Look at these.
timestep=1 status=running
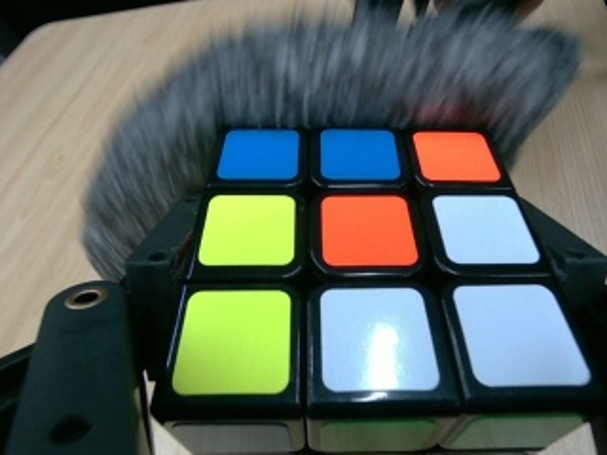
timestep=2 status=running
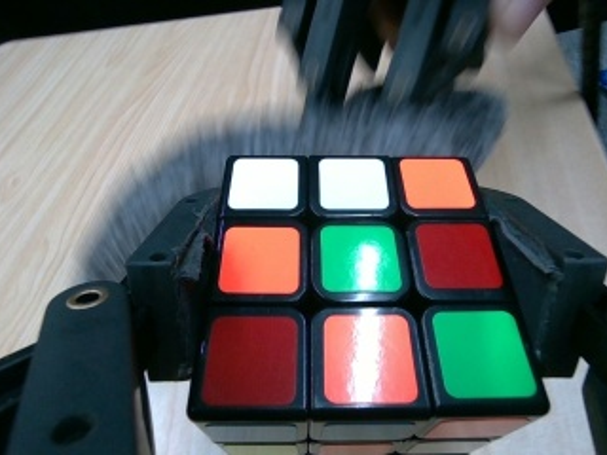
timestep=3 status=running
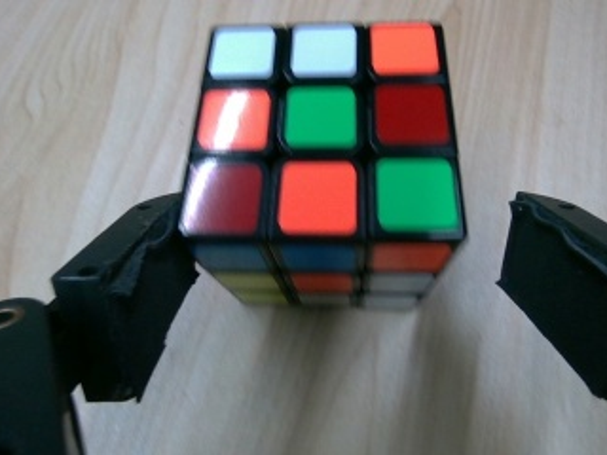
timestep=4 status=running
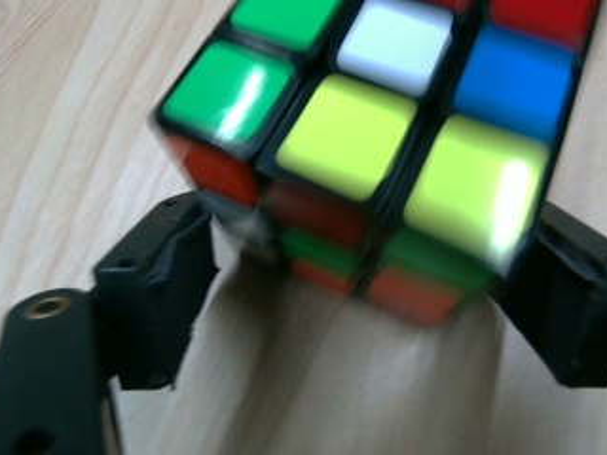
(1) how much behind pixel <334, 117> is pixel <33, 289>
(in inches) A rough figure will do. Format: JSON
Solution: {"answer_in": 2}
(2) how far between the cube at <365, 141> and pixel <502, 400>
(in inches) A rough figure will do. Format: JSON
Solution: {"answer_in": 3}
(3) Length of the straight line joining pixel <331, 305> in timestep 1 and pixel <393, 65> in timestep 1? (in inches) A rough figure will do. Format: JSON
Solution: {"answer_in": 2}
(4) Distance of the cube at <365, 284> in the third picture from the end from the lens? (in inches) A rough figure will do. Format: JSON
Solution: {"answer_in": 3}
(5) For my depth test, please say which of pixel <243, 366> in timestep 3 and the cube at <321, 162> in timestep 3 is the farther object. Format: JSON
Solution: {"answer": "pixel <243, 366> in timestep 3"}
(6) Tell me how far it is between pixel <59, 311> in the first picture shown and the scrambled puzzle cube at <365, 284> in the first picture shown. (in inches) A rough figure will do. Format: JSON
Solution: {"answer_in": 2}
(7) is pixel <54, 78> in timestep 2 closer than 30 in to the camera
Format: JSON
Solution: {"answer": true}
